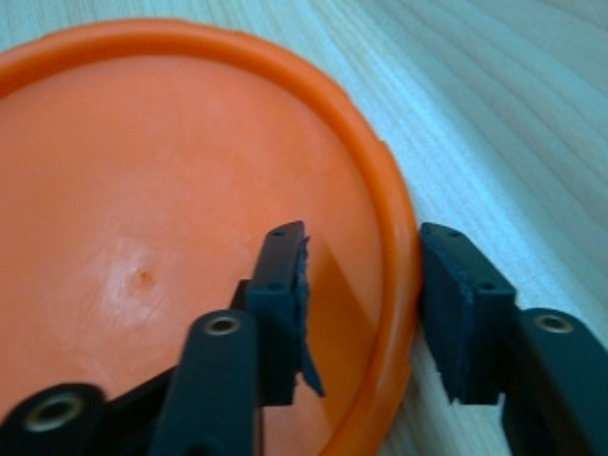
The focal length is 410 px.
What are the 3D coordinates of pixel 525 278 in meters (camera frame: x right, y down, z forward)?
(0.059, 0.014, 0.107)

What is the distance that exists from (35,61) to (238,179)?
8.7cm

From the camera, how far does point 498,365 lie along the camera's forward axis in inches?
2.65

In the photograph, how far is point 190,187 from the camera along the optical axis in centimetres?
11.7

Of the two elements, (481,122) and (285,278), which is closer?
(285,278)

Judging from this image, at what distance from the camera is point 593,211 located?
11.1 centimetres

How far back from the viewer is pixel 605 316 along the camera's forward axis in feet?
0.329

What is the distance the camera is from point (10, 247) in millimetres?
114

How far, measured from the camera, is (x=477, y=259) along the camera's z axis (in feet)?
0.247

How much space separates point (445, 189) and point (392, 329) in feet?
0.178

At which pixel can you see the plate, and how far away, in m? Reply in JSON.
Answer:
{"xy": [116, 236], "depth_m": 0.111}

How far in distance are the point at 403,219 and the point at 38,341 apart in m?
0.090

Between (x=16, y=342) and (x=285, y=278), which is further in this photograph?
(x=16, y=342)

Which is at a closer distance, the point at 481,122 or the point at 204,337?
the point at 204,337

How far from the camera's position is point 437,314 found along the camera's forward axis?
0.079m

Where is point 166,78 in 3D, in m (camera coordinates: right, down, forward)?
(-0.045, -0.049, 0.138)

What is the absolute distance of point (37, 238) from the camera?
4.52 inches

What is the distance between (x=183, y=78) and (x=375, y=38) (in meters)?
0.069
